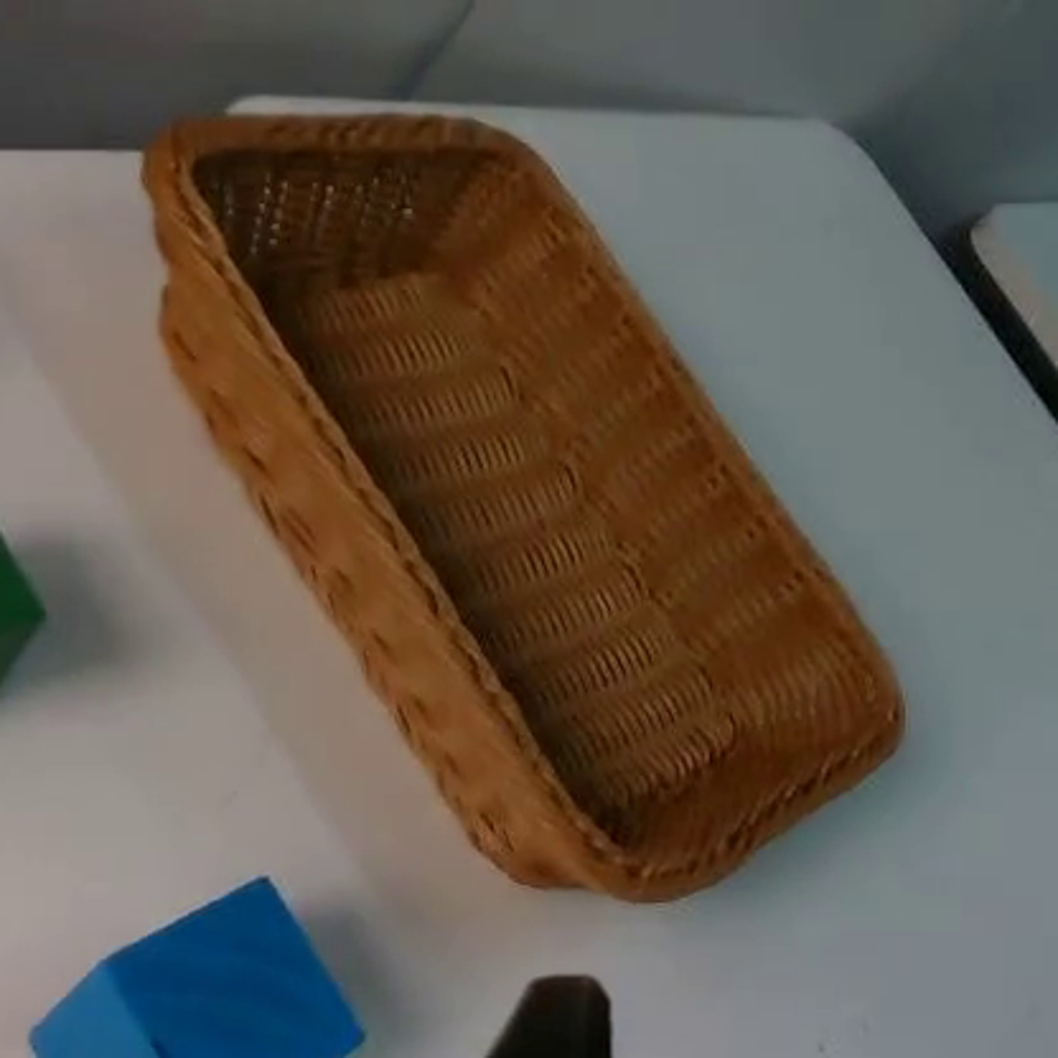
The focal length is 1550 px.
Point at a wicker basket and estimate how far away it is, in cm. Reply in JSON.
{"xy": [629, 672], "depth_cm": 59.2}
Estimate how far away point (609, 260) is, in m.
0.619
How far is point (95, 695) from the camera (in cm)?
45.5
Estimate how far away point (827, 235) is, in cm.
90.2
